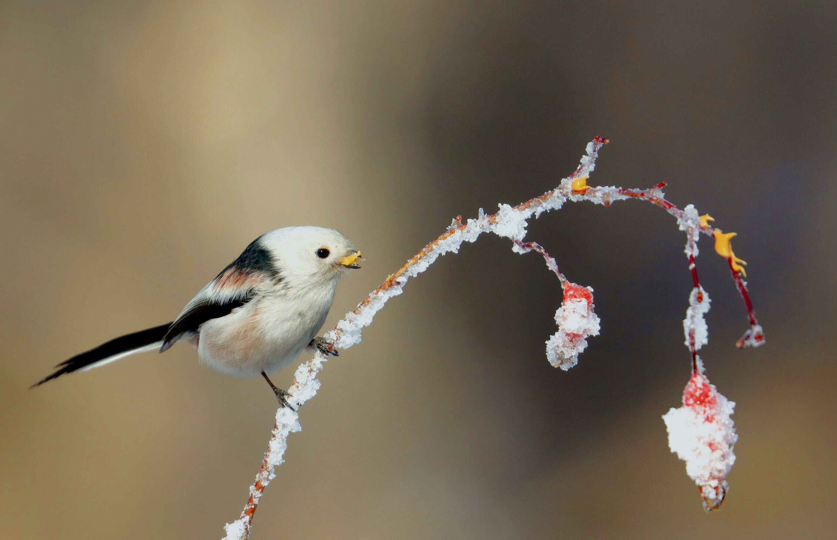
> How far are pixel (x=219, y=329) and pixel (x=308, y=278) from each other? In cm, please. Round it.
~5 centimetres
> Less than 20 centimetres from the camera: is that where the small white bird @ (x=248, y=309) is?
no
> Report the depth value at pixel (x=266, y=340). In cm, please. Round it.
~24 centimetres
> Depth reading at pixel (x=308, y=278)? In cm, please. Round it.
~24 centimetres
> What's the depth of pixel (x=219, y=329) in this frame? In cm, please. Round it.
~26 centimetres
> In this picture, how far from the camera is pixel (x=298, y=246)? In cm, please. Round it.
~24 centimetres
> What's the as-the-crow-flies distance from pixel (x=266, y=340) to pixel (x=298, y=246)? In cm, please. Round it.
~3 centimetres
